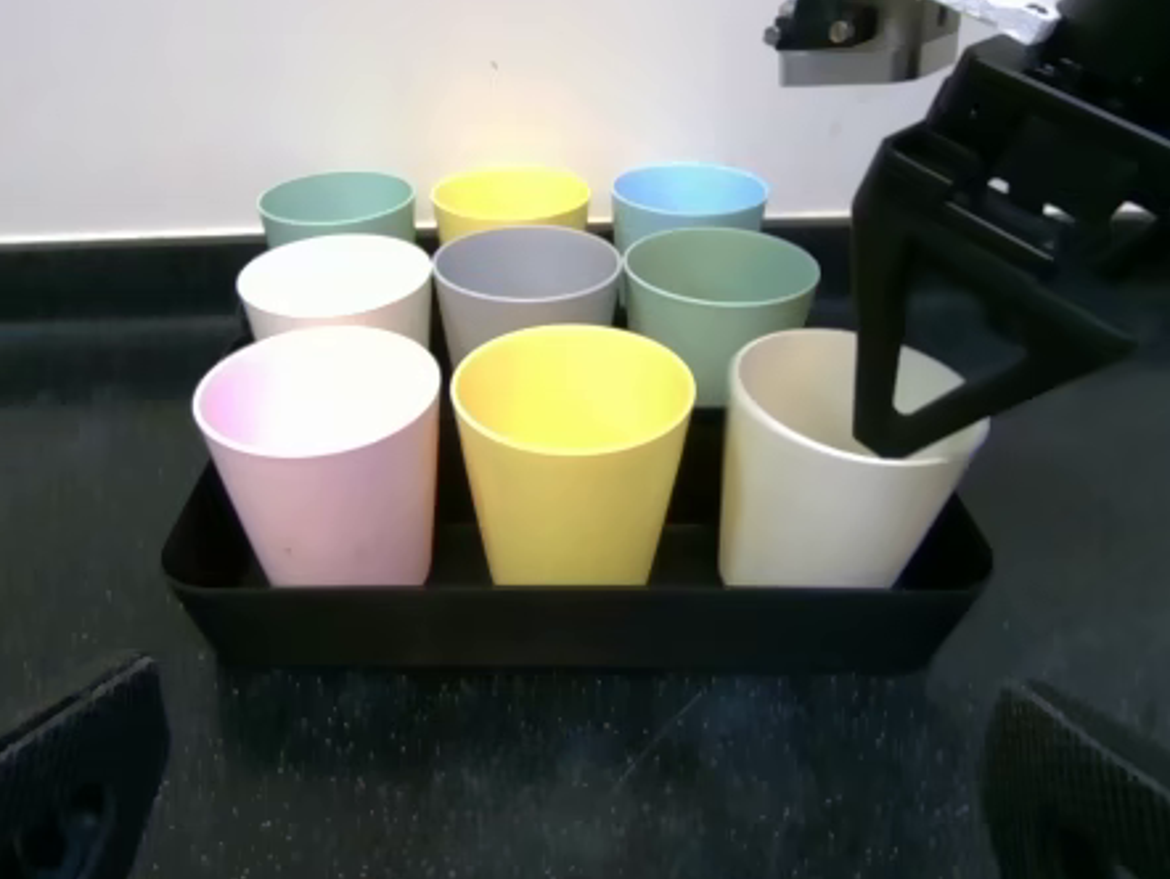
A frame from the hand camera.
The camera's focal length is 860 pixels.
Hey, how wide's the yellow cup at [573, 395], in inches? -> Probably around 2.5 in.
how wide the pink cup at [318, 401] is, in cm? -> The pink cup at [318, 401]: about 6.6 cm.
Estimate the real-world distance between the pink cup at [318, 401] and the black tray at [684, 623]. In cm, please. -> About 14.2 cm apart.
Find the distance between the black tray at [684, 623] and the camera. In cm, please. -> Looks like 27.4 cm.
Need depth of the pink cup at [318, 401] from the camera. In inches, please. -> Somewhere near 11.5 in.
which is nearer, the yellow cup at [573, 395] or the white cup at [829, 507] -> The nearer one is the white cup.
